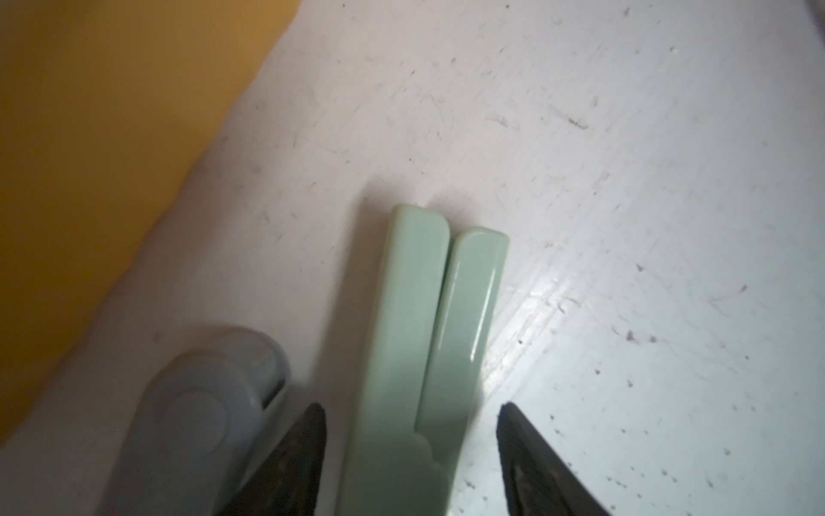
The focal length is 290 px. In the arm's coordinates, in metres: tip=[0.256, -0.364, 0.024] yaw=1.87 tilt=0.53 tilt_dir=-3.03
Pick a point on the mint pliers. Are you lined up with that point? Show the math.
Mint pliers: at (424, 348)
Where the gripper would land: (411, 416)
Gap right in the picture ≈ 0.002 m
Gap up in the picture ≈ 0.024 m
Picture right, in the arm's axes = (cos(yaw), sin(yaw)) = (cos(1.87), sin(1.87)) = (-0.295, 0.956)
Picture up, in the arm's axes = (-sin(yaw), cos(yaw)) = (-0.956, -0.295)
Move = gap right · picture right + gap up · picture up = 0.002 · (-0.295, 0.956) + 0.024 · (-0.956, -0.295) = (-0.024, -0.005) m
Goal = tip + move = (0.256, -0.364) + (-0.024, -0.005) = (0.232, -0.369) m
Length of the move = √((-0.024)² + (-0.005)²) = 0.025 m
Lined up (within 0.02 m)? 0.025 ≥ 0.02, so no
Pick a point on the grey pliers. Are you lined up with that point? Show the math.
Grey pliers: at (200, 415)
Where the gripper would land: (411, 416)
Gap right in the picture ≈ -0.055 m
Gap up in the picture ≈ 0.011 m
Picture right, in the arm's axes = (cos(yaw), sin(yaw)) = (cos(1.87), sin(1.87)) = (-0.295, 0.956)
Picture up, in the arm's axes = (-sin(yaw), cos(yaw)) = (-0.956, -0.295)
Move = gap right · picture right + gap up · picture up = -0.055 · (-0.295, 0.956) + 0.011 · (-0.956, -0.295) = (0.006, -0.056) m
Goal = tip + move = (0.256, -0.364) + (0.006, -0.056) = (0.262, -0.420) m
Length of the move = √(0.006² + (-0.056)²) = 0.056 m
Lined up (within 0.02 m)? 0.056 ≥ 0.02, so no
